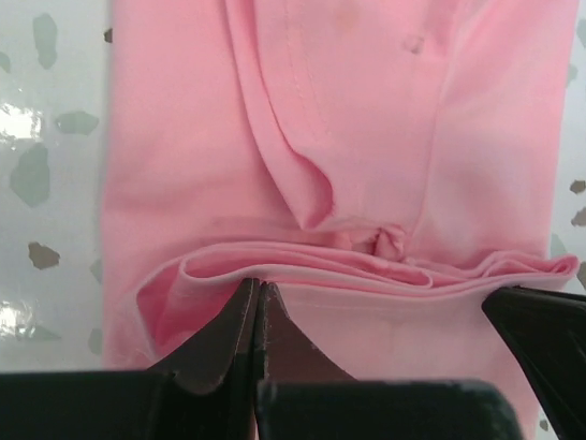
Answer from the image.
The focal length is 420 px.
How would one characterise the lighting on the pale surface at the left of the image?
Bright, with glossy reflections
How much distance separates the camera from the pink t-shirt at x=362, y=99 (mm)? Answer in a sentence.
In camera coordinates, the pink t-shirt at x=362, y=99 has a depth of 179 millimeters.
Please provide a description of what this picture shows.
The picture shows black gripper jaws over a piece of folded pink fabric that lies on a light, speckled surface.
Depth estimate for pixel x=543, y=236, please. (Unit: mm) Answer in a sentence.
The distance between the camera and pixel x=543, y=236 comes out to 230 millimeters.
What's the distance between the pink t-shirt at x=362, y=99 and pixel x=543, y=236 (mm)? Answer in a sentence.
Between the pink t-shirt at x=362, y=99 and pixel x=543, y=236, the distance is 133 millimeters.
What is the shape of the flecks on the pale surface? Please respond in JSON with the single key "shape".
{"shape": "irregular"}
Is it pixel x=257, y=201 or pixel x=524, y=266 that's farther from the camera? Answer in a sentence.
In this photo, of pixel x=257, y=201 and pixel x=524, y=266, the more distant one is pixel x=524, y=266.
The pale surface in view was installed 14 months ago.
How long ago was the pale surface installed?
The pale surface was installed 14 months ago.
